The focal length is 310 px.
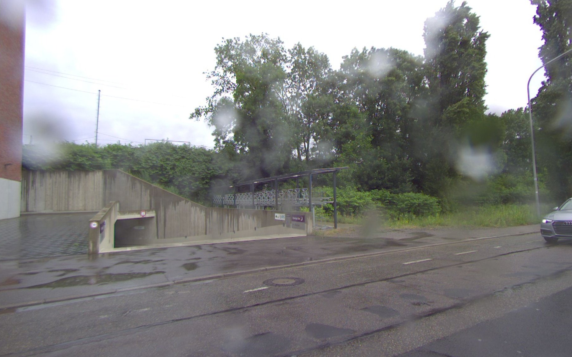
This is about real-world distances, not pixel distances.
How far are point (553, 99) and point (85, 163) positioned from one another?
150ft

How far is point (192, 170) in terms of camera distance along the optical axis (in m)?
36.1

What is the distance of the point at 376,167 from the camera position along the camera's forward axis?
37.5 meters

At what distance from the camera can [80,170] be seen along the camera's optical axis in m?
32.5

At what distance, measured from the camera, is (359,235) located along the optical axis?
12764 millimetres

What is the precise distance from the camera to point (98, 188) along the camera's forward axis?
33.1 meters

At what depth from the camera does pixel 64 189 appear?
3184cm

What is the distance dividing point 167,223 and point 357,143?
23.4 meters

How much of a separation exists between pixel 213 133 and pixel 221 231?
11.1m

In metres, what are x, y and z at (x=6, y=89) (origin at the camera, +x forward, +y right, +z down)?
(21.35, -18.97, -5.83)

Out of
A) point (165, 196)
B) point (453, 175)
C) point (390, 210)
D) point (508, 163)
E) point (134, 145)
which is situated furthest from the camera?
point (508, 163)

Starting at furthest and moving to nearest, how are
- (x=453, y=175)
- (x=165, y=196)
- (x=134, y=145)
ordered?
(x=453, y=175)
(x=134, y=145)
(x=165, y=196)

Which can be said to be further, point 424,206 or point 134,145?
point 134,145

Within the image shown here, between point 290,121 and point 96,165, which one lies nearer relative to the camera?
point 96,165

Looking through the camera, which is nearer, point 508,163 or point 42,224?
point 42,224

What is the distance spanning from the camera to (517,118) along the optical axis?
230ft

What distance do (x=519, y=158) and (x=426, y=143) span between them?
147 ft

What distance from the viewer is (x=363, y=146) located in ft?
130

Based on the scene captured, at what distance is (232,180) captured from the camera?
4205 cm

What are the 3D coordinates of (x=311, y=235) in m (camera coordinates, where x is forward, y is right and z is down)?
(13.54, 1.14, 2.40)

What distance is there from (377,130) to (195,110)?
81.7 ft

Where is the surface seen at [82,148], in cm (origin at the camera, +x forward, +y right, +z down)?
(3364, -2182, -311)

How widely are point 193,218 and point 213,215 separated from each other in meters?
2.85
